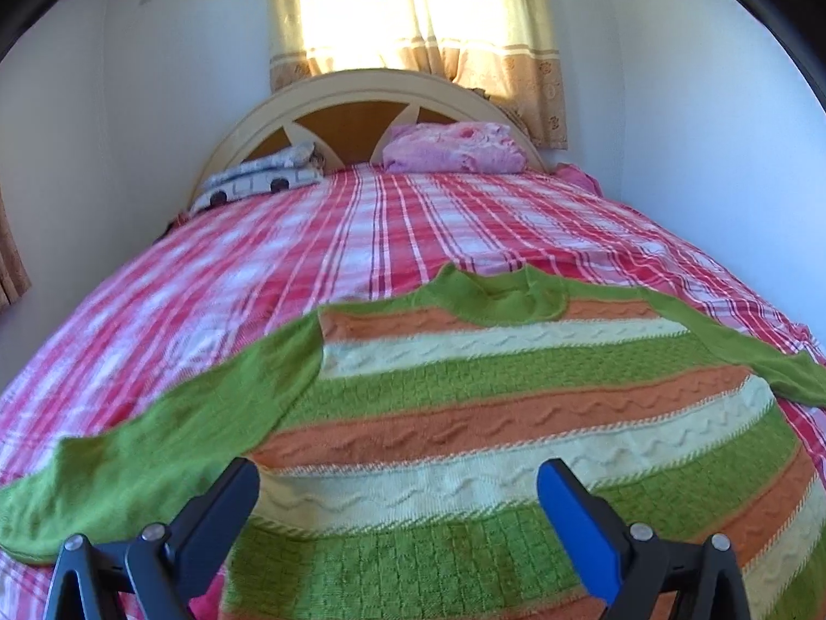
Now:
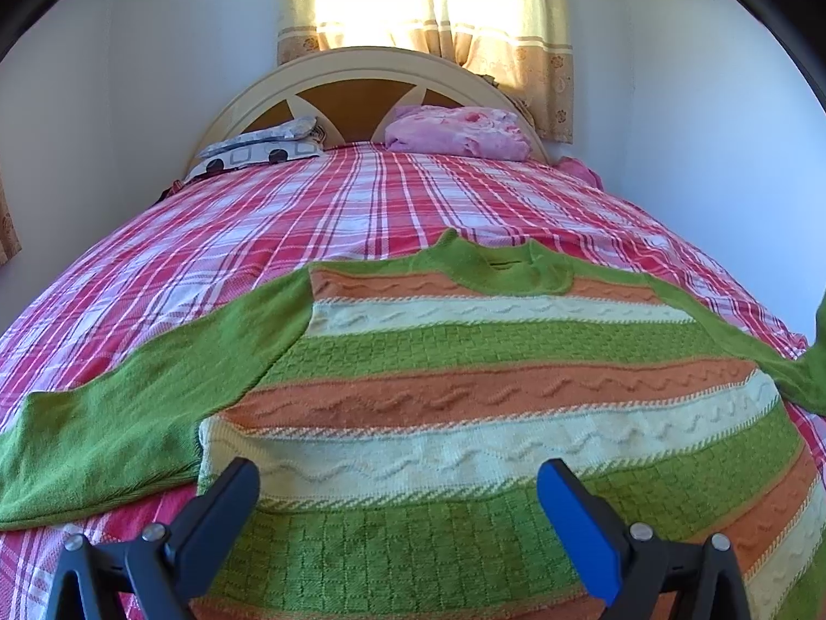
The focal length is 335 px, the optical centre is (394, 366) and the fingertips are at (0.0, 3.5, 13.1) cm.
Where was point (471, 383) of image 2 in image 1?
[469, 417]
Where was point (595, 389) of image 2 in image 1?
[585, 414]
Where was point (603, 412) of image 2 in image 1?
[591, 436]
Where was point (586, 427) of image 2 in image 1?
[574, 451]
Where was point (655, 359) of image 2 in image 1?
[646, 377]
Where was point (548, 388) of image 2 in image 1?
[540, 417]
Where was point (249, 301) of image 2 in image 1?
[265, 346]
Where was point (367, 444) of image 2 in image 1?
[378, 477]
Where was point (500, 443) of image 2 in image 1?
[495, 471]
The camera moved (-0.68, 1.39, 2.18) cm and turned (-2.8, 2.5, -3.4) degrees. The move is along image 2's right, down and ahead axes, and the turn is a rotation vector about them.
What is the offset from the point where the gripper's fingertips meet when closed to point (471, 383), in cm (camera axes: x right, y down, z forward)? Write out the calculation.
Match in image 1: (469, 417)
Lens distortion: small
Without the rotation = (469, 417) rotated by (2.8, -2.5, 3.4) degrees = (451, 404)
Shift in y = 404 − 383 = 21 px
Pixels from centre = 404 − 366 = 38 px
Depth = (focal length × move down − pixels from centre × move ahead) / shift = (335 × 1.39 − 38 × 2.18) / 21 = (465.65 − 82.84) / 21 = 382.81 / 21 = 18.2 cm
Right of the camera = (x − centre x) × depth / focal length = (471 − 394) × 18.2 / 335 = 4.2 cm
Down from the camera = (y − centre y) × depth / focal length = (383 − 366) × 18.2 / 335 = 0.9 cm
Offset = (right, down, depth) − fingertips = (4.2, 0.9, 18.2) − (0.0, 3.5, 13.1) = (4.2, -2.6, 5.1) cm
Between the fingers? no
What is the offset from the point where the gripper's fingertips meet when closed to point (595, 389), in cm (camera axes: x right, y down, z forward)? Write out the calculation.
Match in image 1: (585, 414)
Lens distortion: too large to triangulate
Estimated depth ≈ 16.7 cm
Right of the camera ≈ 11.6 cm
Down from the camera ≈ 1.3 cm
Offset = (right, down, depth) − fingertips = (11.6, 1.3, 16.7) − (0.0, 3.5, 13.1) = (11.6, -2.2, 3.6) cm
Between the fingers? no
